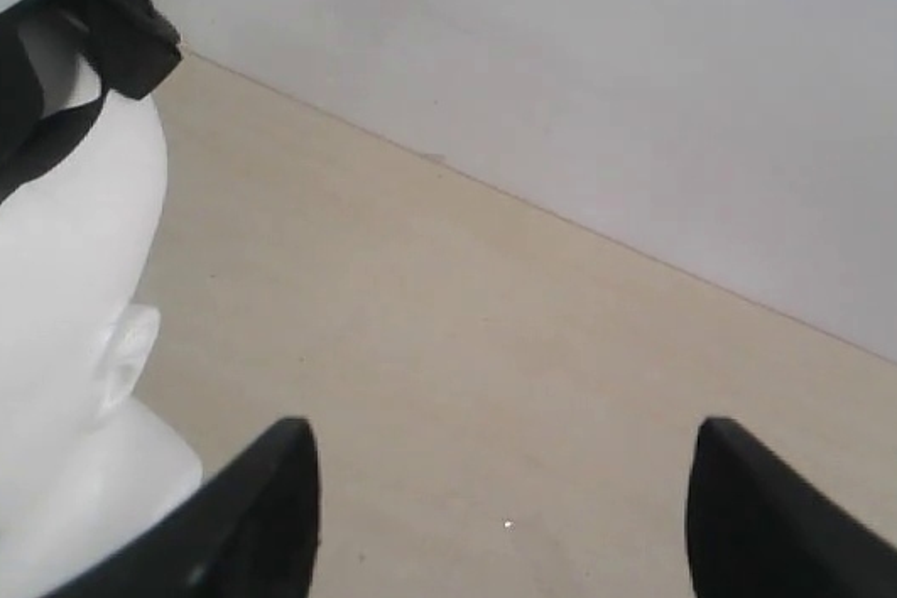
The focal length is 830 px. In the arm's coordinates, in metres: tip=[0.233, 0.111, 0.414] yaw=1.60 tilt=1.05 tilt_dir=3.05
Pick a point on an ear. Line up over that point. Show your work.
Ear: at (119, 365)
Spot straight below the gripper: below the picture
Gap right in the picture ≈ -0.102 m
Gap up in the picture ≈ 0.107 m
Picture right, in the arm's axes = (cos(yaw), sin(yaw)) = (cos(1.60), sin(1.60)) = (-0.029, 1.000)
Picture up, in the arm's axes = (-sin(yaw), cos(yaw)) = (-1.000, -0.029)
Move = gap right * picture right + gap up * picture up = -0.102 * (-0.029, 1.000) + 0.107 * (-1.000, -0.029) = (-0.104, -0.105) m
New position = tip + move = (0.233, 0.111) + (-0.104, -0.105) = (0.129, 0.006) m
Distance to move = sqrt((-0.104)^2 + (-0.105)^2) = 0.148 m
Lined up already (within 0.02 m)? 0.148 >= 0.02, so no
